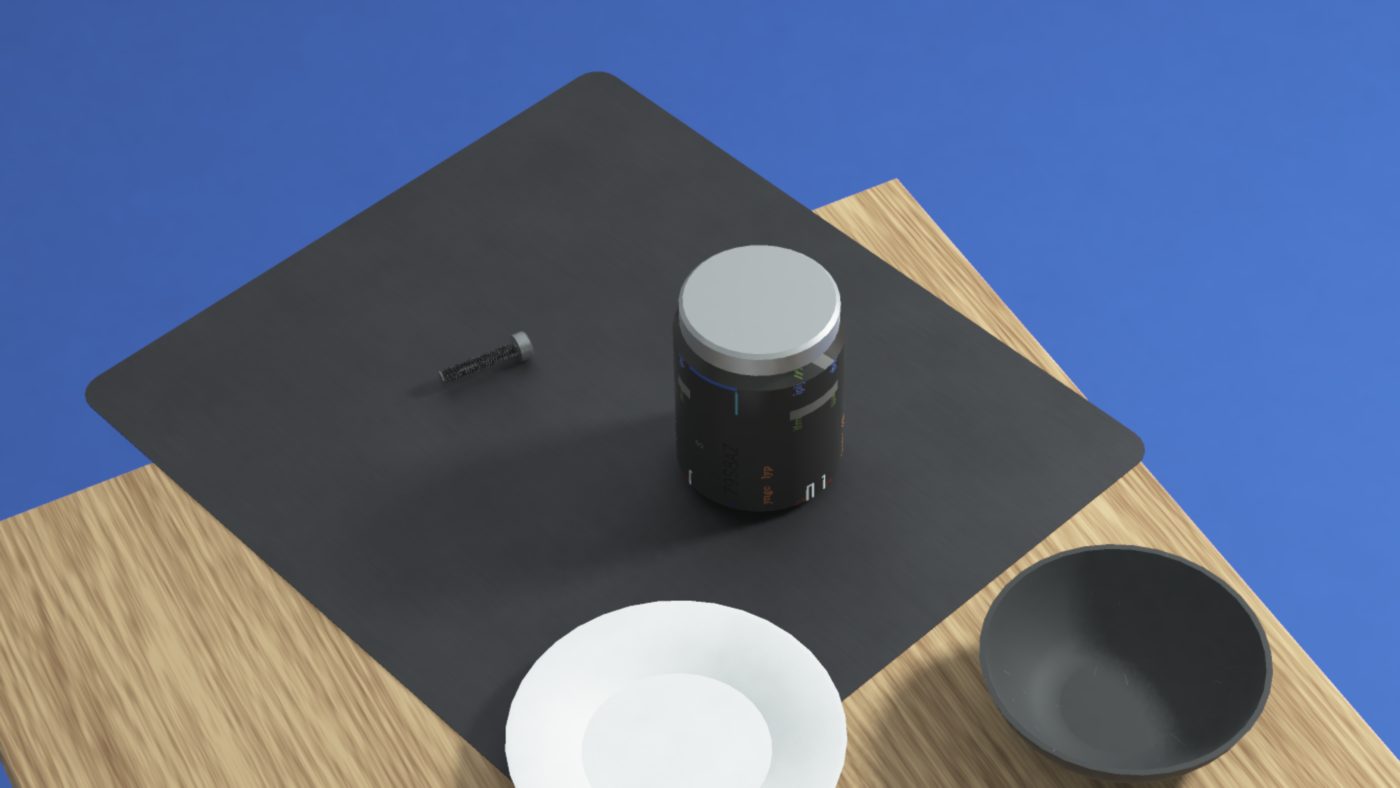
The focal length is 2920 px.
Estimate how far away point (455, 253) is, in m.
1.612
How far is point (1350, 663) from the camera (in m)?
2.171
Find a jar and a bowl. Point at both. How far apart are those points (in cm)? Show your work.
Jar: pixel (759, 378), depth: about 140.7 cm
Bowl: pixel (1125, 662), depth: about 140.6 cm
Offset in the image plane: about 22.3 cm
Depth offset = 140.7 - 140.6 = 0.1 cm
Straight-line distance = sqrt(offset in the image plane^2 + depth offset^2) = sqrt(22.3^2 + 0.1^2) = 22.3 cm
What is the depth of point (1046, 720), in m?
1.382
